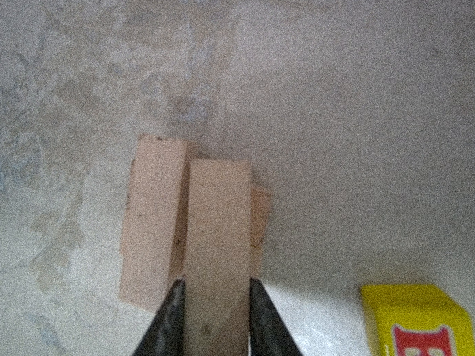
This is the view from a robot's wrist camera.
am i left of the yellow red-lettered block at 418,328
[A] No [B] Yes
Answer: [B] Yes
